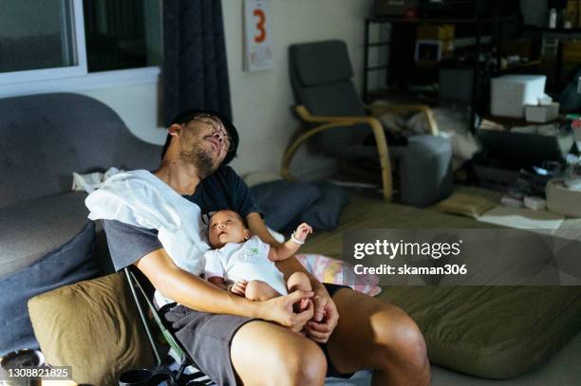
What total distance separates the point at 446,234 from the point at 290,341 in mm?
1449

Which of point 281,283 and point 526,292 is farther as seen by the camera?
point 526,292

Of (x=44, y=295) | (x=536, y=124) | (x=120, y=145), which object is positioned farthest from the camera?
(x=536, y=124)

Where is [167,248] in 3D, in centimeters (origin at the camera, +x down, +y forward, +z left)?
(15, 190, 33)

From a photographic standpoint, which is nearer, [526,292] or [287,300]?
[287,300]

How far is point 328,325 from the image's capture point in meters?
1.83

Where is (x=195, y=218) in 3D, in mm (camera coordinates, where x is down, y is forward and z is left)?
(72, 1983, 270)

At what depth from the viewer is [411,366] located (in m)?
1.82

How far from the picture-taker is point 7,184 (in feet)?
9.61

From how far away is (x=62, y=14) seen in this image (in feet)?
11.4

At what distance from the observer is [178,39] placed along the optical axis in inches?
150

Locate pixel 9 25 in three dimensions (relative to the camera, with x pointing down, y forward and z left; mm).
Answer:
(-773, 3229, 1294)

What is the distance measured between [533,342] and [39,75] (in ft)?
8.09

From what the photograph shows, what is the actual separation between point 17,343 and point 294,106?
298 cm

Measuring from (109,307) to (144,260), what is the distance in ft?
1.51

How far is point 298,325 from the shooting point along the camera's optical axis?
176 centimetres

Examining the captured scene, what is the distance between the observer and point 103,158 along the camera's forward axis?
130 inches

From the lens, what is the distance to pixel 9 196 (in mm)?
2928

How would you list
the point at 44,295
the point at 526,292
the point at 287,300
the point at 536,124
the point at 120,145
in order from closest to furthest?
1. the point at 287,300
2. the point at 44,295
3. the point at 526,292
4. the point at 120,145
5. the point at 536,124

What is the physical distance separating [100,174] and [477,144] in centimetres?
274

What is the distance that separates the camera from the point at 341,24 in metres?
5.21

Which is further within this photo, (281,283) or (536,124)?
(536,124)

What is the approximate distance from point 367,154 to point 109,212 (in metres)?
2.89
